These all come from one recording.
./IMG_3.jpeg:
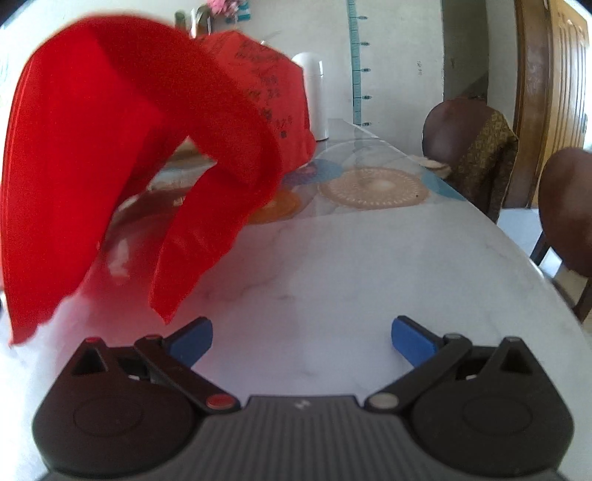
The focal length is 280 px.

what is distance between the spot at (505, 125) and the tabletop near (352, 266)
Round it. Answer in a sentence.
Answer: The segment joining the spot at (505, 125) and the tabletop near (352, 266) has a length of 72 cm.
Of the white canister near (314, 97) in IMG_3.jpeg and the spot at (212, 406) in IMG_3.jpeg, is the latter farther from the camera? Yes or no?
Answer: No
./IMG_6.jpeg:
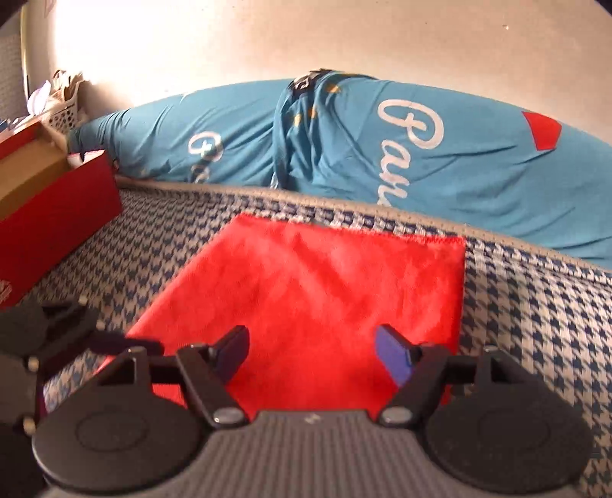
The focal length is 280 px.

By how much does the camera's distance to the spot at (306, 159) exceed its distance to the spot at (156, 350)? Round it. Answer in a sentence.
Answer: Relative to the spot at (156, 350), the spot at (306, 159) is further back by 19 cm.
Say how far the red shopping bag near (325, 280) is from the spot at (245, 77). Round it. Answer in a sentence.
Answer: The estimated distance from the spot at (245, 77) to the red shopping bag near (325, 280) is 41 cm.
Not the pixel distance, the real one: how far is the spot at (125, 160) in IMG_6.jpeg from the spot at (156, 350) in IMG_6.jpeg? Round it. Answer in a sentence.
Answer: The spot at (125, 160) in IMG_6.jpeg and the spot at (156, 350) in IMG_6.jpeg are 54 cm apart.
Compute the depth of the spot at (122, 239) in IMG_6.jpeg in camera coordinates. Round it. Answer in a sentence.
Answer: By my estimate, the spot at (122, 239) in IMG_6.jpeg is 36 cm from the camera.
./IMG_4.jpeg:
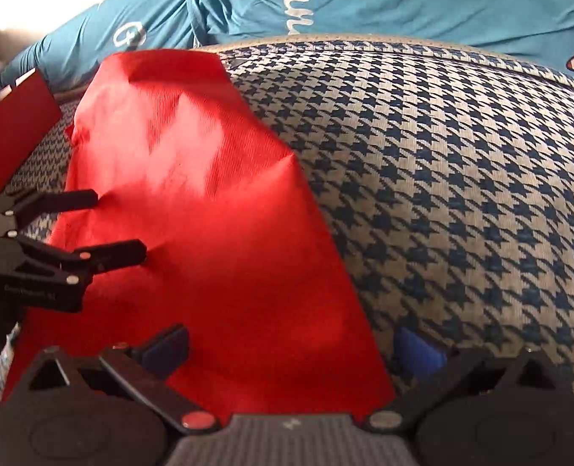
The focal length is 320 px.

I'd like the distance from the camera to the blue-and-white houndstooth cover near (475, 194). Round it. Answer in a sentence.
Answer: By my estimate, the blue-and-white houndstooth cover near (475, 194) is 19 cm from the camera.
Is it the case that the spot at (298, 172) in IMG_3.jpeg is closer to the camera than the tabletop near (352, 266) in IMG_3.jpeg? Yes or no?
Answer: No
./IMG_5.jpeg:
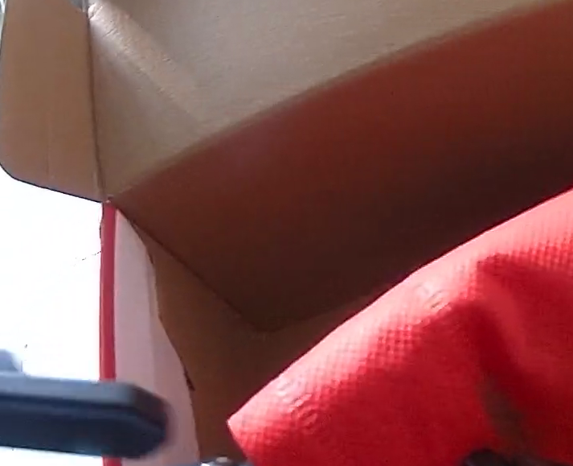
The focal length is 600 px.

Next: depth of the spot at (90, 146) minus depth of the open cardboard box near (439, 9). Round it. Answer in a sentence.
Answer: The distance from the camera to the spot at (90, 146) exceeds that to the open cardboard box near (439, 9) by 3 cm.
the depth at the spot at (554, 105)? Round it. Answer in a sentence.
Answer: Looking through the camera, the spot at (554, 105) is about 18 cm away.
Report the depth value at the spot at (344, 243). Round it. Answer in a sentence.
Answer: The spot at (344, 243) appears at a camera distance of 22 cm.
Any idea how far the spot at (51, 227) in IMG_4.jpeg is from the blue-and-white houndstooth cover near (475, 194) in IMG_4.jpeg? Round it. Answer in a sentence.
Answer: The distance separating the spot at (51, 227) in IMG_4.jpeg and the blue-and-white houndstooth cover near (475, 194) in IMG_4.jpeg is roughly 38 cm.
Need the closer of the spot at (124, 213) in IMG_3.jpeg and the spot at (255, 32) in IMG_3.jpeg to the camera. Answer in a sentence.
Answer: Of the spot at (124, 213) in IMG_3.jpeg and the spot at (255, 32) in IMG_3.jpeg, nearest the camera position is the spot at (124, 213) in IMG_3.jpeg.
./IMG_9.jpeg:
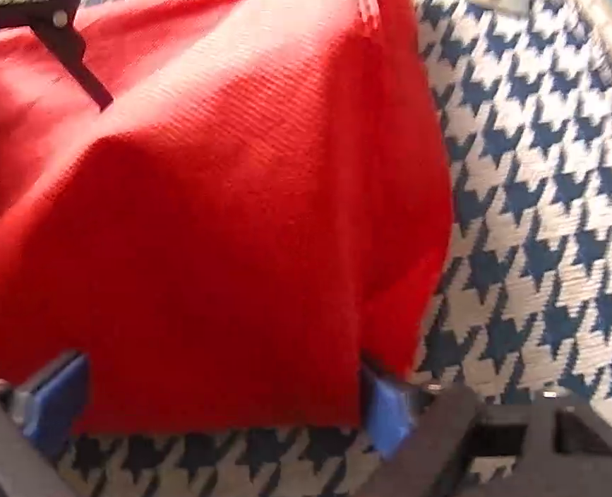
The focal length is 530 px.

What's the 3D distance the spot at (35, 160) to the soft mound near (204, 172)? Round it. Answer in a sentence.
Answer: The straight-line distance between the spot at (35, 160) and the soft mound near (204, 172) is 13 cm.
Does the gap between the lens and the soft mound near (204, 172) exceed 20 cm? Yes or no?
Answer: No
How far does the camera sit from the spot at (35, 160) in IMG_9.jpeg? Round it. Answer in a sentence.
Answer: The scene depth at the spot at (35, 160) in IMG_9.jpeg is 22 cm.
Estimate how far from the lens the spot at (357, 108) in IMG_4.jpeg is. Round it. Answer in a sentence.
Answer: In camera coordinates, the spot at (357, 108) in IMG_4.jpeg has a depth of 26 cm.
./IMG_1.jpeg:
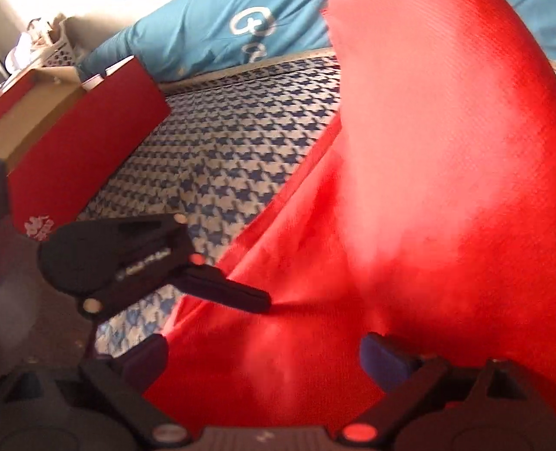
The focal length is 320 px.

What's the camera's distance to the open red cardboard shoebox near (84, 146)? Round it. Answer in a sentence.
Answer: The range from the camera to the open red cardboard shoebox near (84, 146) is 38 cm.
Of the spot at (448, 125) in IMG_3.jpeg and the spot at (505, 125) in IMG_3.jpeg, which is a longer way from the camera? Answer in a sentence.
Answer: Of the pair the spot at (448, 125) in IMG_3.jpeg and the spot at (505, 125) in IMG_3.jpeg, the one farther out is the spot at (448, 125) in IMG_3.jpeg.
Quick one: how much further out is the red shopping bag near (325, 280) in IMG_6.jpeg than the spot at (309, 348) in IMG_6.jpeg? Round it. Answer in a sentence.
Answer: Depth-wise, the red shopping bag near (325, 280) in IMG_6.jpeg exceeds the spot at (309, 348) in IMG_6.jpeg by 3 cm.
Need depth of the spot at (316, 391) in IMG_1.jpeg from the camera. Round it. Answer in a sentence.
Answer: The spot at (316, 391) in IMG_1.jpeg lies at roughly 14 cm from the camera.
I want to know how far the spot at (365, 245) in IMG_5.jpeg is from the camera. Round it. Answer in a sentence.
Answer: Measured from the camera, the spot at (365, 245) in IMG_5.jpeg is 22 cm away.
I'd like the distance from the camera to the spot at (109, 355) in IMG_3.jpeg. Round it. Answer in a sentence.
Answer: Relative to the camera, the spot at (109, 355) in IMG_3.jpeg sits at a depth of 7 cm.
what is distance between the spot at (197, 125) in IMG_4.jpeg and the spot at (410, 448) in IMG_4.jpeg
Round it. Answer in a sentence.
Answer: The straight-line distance between the spot at (197, 125) in IMG_4.jpeg and the spot at (410, 448) in IMG_4.jpeg is 23 cm.
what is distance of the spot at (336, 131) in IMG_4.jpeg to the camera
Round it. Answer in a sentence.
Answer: By my estimate, the spot at (336, 131) in IMG_4.jpeg is 25 cm from the camera.
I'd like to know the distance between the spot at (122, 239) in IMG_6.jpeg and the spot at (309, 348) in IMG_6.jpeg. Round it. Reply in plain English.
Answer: Straight-line distance, the spot at (122, 239) in IMG_6.jpeg to the spot at (309, 348) in IMG_6.jpeg: 34 cm.
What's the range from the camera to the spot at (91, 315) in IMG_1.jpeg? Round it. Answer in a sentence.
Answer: From the lens, the spot at (91, 315) in IMG_1.jpeg is about 12 cm away.
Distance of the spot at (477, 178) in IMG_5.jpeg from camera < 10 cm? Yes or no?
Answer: No
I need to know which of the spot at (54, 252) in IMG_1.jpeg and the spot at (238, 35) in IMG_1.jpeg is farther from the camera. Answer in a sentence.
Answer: Between the spot at (54, 252) in IMG_1.jpeg and the spot at (238, 35) in IMG_1.jpeg, the one lying at greater depth is the spot at (238, 35) in IMG_1.jpeg.
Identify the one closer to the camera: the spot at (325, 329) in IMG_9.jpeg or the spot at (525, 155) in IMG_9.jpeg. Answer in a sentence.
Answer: Between the spot at (325, 329) in IMG_9.jpeg and the spot at (525, 155) in IMG_9.jpeg, the one closer to the camera is the spot at (325, 329) in IMG_9.jpeg.
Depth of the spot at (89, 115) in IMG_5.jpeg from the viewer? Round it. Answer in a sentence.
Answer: The camera's distance to the spot at (89, 115) in IMG_5.jpeg comes out to 20 cm.
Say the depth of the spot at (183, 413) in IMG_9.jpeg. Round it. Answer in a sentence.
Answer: The distance from the camera to the spot at (183, 413) in IMG_9.jpeg is 17 cm.
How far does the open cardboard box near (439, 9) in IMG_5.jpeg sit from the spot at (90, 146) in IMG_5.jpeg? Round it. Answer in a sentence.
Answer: The 3D distance between the spot at (90, 146) in IMG_5.jpeg and the open cardboard box near (439, 9) in IMG_5.jpeg comes to 12 cm.
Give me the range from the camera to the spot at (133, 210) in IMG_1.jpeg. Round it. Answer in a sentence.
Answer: The spot at (133, 210) in IMG_1.jpeg lies at roughly 34 cm from the camera.
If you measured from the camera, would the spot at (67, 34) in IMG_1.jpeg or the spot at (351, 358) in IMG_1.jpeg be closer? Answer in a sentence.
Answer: Looking at the spot at (67, 34) in IMG_1.jpeg and the spot at (351, 358) in IMG_1.jpeg, what sits nearer the lens is the spot at (351, 358) in IMG_1.jpeg.
